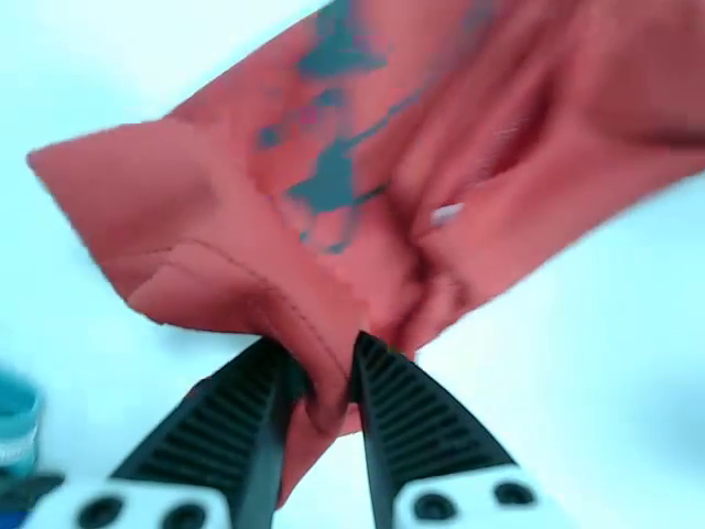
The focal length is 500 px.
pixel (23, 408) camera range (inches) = 9
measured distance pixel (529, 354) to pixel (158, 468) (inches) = 7
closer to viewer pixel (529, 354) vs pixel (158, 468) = pixel (158, 468)
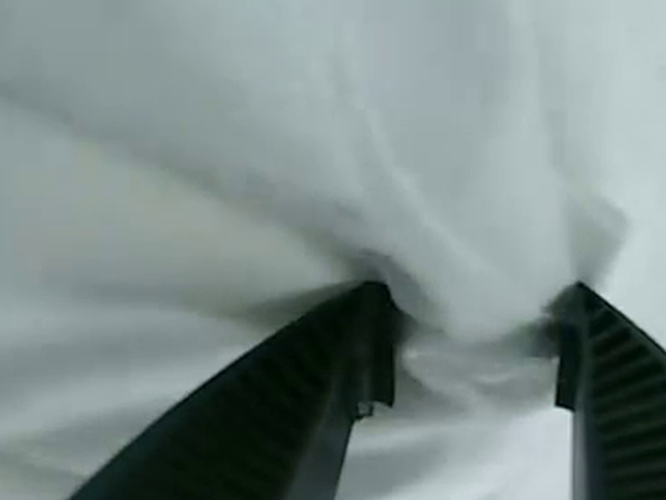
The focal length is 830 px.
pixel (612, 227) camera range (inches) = 5
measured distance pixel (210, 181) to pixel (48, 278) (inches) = 1
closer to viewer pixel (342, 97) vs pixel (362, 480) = pixel (342, 97)
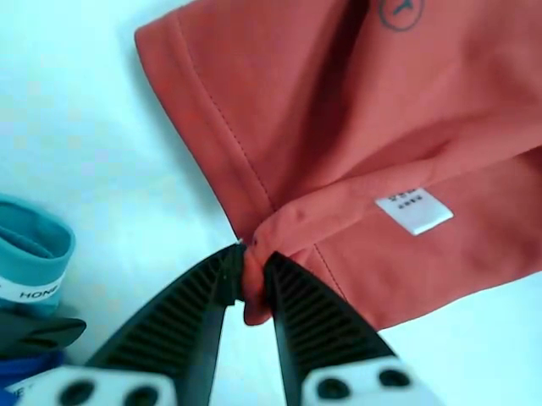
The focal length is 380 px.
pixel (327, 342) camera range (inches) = 4
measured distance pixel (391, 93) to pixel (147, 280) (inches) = 5
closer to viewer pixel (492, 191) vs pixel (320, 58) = pixel (320, 58)
